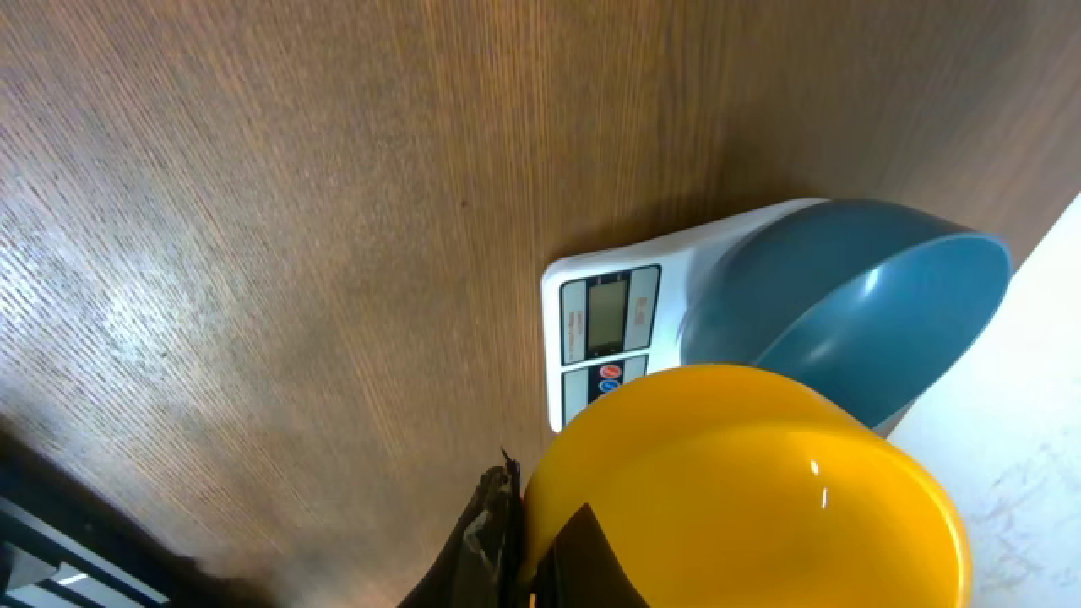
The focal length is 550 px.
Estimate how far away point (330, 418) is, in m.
0.310
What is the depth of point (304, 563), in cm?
40.5
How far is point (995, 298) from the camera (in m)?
0.274
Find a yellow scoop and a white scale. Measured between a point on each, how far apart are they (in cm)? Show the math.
Yellow scoop: pixel (764, 509), depth ≈ 10.3 cm
White scale: pixel (620, 293), depth ≈ 29.6 cm
Gap in the image plane ≈ 4.5 cm
Depth gap = 29.6 − 10.3 = 19.3 cm
Total distance = √(gap in the image plane² + depth gap²) = √(4.5² + 19.3²) = 19.8 cm
